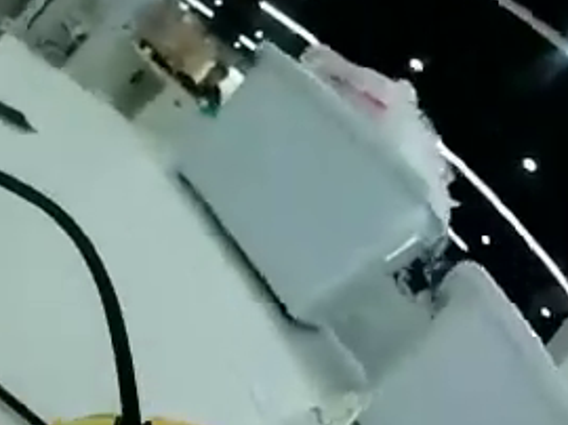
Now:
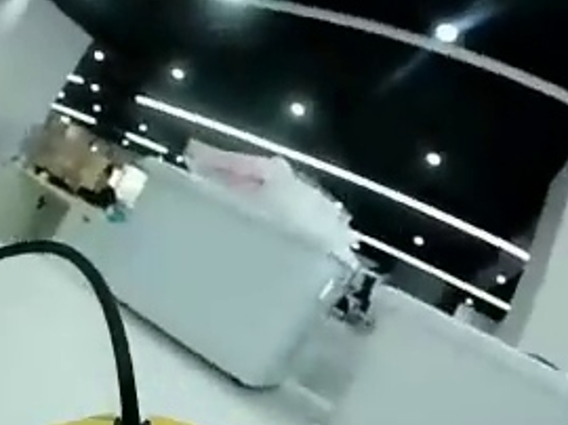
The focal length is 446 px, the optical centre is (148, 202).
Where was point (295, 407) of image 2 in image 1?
[333, 367]
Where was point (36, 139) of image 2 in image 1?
[150, 14]
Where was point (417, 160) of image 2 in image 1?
[514, 159]
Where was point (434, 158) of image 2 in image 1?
[530, 163]
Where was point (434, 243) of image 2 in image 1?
[499, 248]
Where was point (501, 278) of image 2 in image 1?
[546, 312]
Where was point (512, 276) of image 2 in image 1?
[557, 314]
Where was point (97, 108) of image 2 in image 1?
[219, 2]
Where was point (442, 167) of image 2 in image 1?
[536, 174]
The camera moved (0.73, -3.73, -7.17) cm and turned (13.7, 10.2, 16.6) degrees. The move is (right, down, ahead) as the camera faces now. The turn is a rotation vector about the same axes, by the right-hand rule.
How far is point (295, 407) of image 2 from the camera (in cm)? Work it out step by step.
In image 1: (333, 367)
Lens distortion: too large to triangulate
Depth ≈ 70.0 cm
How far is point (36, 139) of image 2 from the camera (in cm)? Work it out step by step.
In image 1: (150, 14)
Lens distortion: too large to triangulate
Depth ≈ 428.3 cm
